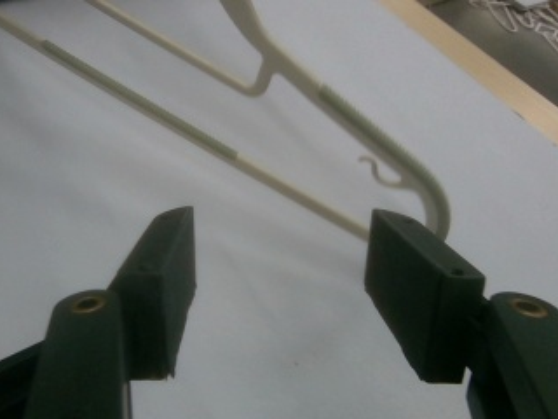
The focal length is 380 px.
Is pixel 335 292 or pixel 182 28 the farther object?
pixel 182 28

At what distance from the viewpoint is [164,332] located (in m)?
0.071

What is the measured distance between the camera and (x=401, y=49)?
0.421m

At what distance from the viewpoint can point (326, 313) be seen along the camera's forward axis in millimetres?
244

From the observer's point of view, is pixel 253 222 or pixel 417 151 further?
pixel 417 151

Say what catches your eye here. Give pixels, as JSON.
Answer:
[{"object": "hanger", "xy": [349, 109]}]

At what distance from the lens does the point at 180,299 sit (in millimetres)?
83

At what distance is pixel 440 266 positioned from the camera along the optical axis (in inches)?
3.01

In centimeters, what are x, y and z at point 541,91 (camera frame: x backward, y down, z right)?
(-165.6, -48.6, 107.9)

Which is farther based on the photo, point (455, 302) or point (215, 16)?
point (215, 16)

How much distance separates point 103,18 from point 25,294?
273mm

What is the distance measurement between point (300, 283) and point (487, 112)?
27.8 cm

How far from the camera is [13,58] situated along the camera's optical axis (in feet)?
0.980

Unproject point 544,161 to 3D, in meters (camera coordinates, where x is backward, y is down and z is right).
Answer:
(-0.369, -0.044, 0.244)

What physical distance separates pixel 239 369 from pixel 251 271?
0.061 m

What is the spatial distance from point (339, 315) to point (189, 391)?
0.335 feet

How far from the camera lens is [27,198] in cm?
23.9

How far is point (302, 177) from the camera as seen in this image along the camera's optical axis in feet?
0.981
